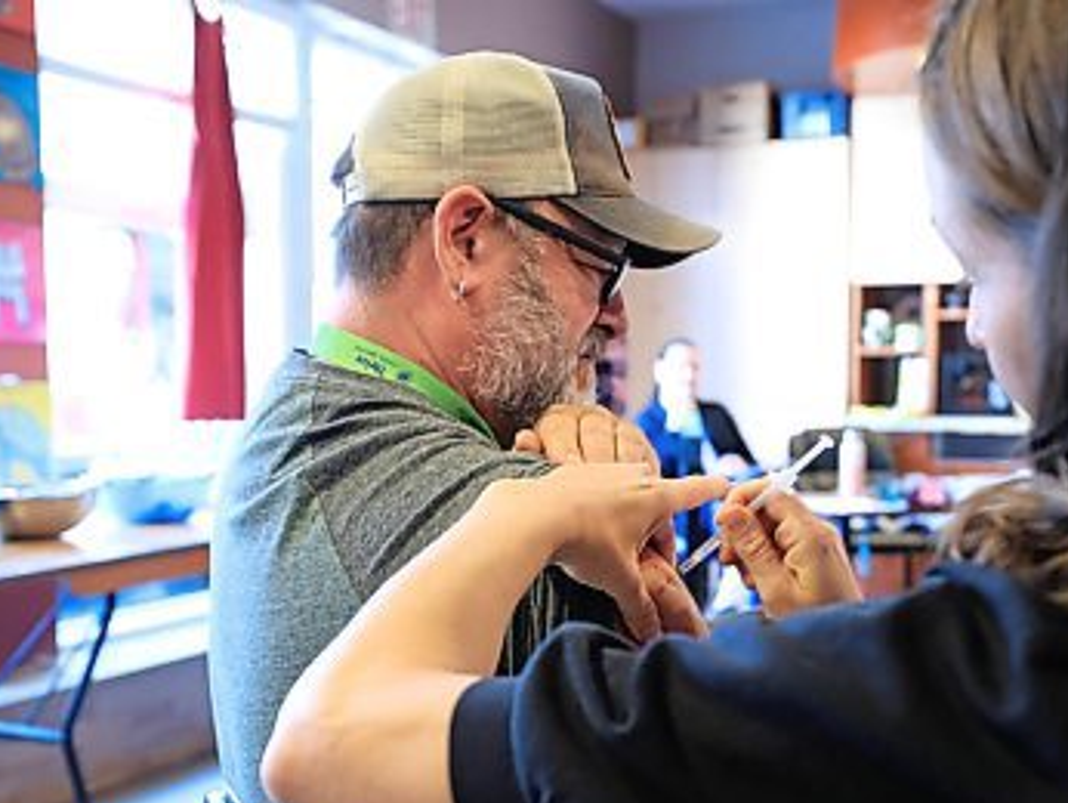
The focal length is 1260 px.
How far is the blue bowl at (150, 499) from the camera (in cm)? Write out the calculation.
Opposite edges: (100, 492), (211, 492)
Actual size ≈ 28.1 cm
Apparent size = 211 - 100 = 111 px
Distance from the camera = focal length × actual size / apparent size = 1260 × 28.1 / 111 = 319.0 cm
